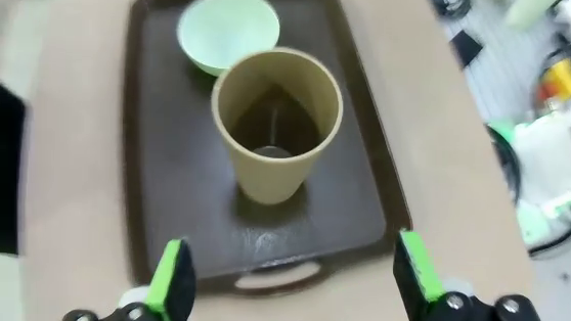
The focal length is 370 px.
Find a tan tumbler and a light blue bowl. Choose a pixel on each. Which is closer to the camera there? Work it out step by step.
Tan tumbler: at (276, 102), depth: about 32.0 cm
Light blue bowl: at (223, 27), depth: about 40.8 cm
Compare the depths: 32.0 < 40.8
Answer: tan tumbler
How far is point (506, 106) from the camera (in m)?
0.674
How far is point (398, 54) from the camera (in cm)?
49.7
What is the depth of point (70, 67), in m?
0.411
